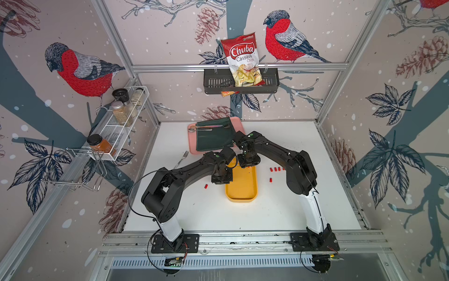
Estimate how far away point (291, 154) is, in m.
0.583
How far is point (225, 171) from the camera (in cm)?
76.6
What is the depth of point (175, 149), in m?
1.081
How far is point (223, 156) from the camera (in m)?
0.729
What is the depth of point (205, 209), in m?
0.851
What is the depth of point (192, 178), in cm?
52.8
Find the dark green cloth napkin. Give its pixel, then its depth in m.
(204, 139), 1.122 m
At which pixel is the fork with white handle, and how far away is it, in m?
(185, 155), 1.052 m
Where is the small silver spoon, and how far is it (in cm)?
(191, 129), 116.6 cm
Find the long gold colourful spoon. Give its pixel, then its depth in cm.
(192, 126), 120.7 cm
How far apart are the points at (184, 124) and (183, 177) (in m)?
0.768
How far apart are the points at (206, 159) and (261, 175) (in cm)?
45.7
